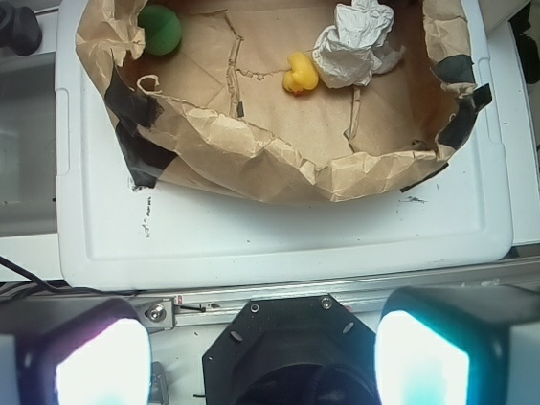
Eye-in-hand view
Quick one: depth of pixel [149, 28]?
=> ~0.230m.
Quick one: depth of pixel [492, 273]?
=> ~0.264m.
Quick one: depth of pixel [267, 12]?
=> ~0.265m.
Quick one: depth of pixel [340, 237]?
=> ~0.261m.
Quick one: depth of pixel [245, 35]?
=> ~0.263m.
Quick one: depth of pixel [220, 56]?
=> ~0.260m.
